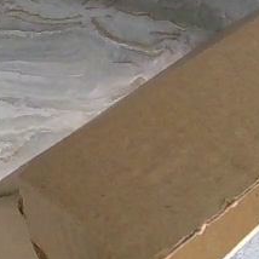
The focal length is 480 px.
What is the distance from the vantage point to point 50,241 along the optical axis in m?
0.105

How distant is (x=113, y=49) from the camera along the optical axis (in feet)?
0.910

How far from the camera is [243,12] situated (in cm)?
31.6

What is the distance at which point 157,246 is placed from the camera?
0.085m

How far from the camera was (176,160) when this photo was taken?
10.4 centimetres

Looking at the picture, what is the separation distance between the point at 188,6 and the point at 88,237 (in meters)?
0.230

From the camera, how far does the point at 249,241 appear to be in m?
0.402

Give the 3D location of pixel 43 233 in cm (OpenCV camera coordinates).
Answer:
(-2.0, 2.3, 10.6)

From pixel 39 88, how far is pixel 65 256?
17.2 cm

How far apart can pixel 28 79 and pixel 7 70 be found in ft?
0.041

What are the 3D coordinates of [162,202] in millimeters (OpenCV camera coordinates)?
(6, 14, 94)

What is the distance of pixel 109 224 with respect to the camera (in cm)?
9.0

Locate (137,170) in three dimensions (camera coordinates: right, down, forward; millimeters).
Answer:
(2, 9, 102)

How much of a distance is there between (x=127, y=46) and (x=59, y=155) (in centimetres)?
18.2

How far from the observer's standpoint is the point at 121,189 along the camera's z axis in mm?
97

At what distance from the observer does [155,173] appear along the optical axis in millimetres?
100

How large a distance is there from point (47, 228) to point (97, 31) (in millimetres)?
182
